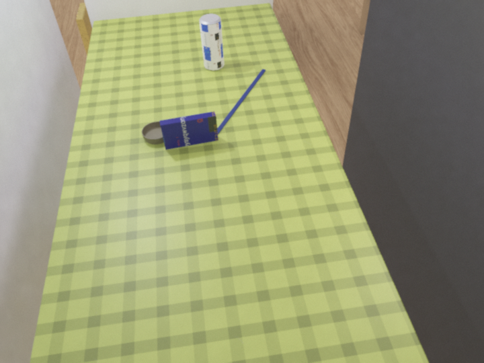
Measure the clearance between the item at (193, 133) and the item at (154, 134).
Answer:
5 millimetres
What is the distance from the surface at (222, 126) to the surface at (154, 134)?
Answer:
152 millimetres
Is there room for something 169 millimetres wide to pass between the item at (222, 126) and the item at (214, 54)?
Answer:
no
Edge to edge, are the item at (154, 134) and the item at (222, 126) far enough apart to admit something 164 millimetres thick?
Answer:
no
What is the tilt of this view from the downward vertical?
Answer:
44°
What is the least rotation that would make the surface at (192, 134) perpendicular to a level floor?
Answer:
0°
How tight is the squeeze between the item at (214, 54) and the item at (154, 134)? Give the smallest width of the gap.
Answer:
249 millimetres
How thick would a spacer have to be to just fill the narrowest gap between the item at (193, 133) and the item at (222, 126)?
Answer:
5 millimetres
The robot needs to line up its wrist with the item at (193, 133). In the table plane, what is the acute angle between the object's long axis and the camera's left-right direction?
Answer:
13°
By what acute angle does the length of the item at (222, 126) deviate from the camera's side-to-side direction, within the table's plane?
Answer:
66°
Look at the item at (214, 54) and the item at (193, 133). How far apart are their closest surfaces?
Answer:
262 millimetres
